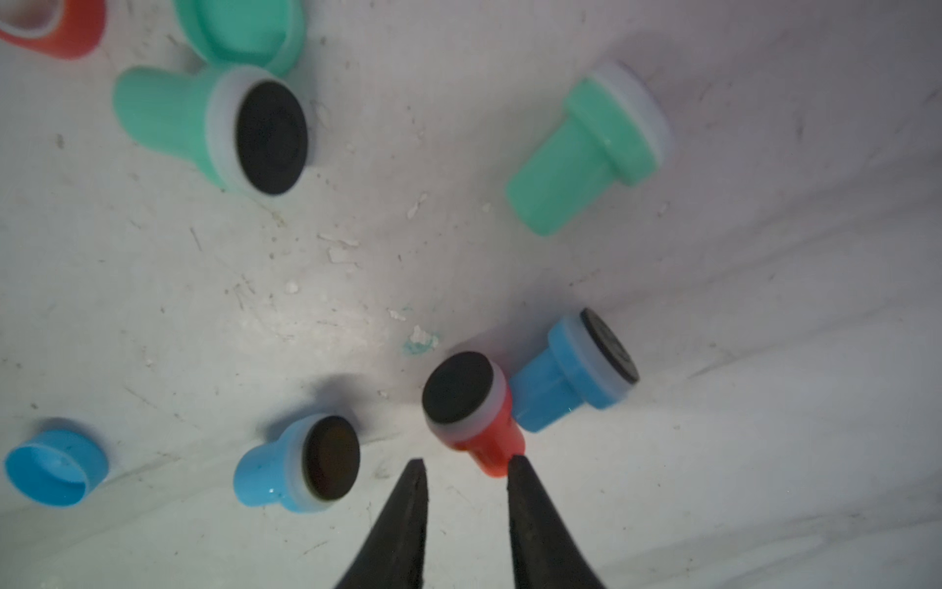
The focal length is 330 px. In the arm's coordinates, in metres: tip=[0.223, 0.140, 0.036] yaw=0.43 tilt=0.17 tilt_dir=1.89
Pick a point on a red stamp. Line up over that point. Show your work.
Red stamp: at (471, 407)
Going straight down, the gripper lands at: (467, 464)
Error right in the image ~ 0.001 m
Error up in the image ~ 0.019 m
Image right, in the arm's axes = (cos(yaw), sin(yaw)) = (cos(0.43), sin(0.43)) = (0.909, 0.417)
Image up, in the arm's axes = (-sin(yaw), cos(yaw)) = (-0.417, 0.909)
Move = error right * image right + error up * image up = 0.001 * (0.909, 0.417) + 0.019 * (-0.417, 0.909) = (-0.007, 0.018) m
New position = tip + move = (0.223, 0.140) + (-0.007, 0.018) = (0.216, 0.158) m
Length of the move = sqrt((-0.007)**2 + 0.018**2) = 0.019 m
Lined up already (within 0.02 m)? 0.019 < 0.02, so yes
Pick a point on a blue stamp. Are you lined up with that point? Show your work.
Blue stamp: at (577, 377)
Going straight down, the gripper lands at: (467, 464)
Error right in the image ~ 0.029 m
Error up in the image ~ 0.030 m
Image right, in the arm's axes = (cos(yaw), sin(yaw)) = (cos(0.43), sin(0.43)) = (0.909, 0.417)
Image up, in the arm's axes = (-sin(yaw), cos(yaw)) = (-0.417, 0.909)
Move = error right * image right + error up * image up = 0.029 * (0.909, 0.417) + 0.030 * (-0.417, 0.909) = (0.014, 0.039) m
New position = tip + move = (0.223, 0.140) + (0.014, 0.039) = (0.237, 0.179) m
Length of the move = sqrt(0.014**2 + 0.039**2) = 0.041 m
Lined up (within 0.02 m)? 0.041 >= 0.02, so no
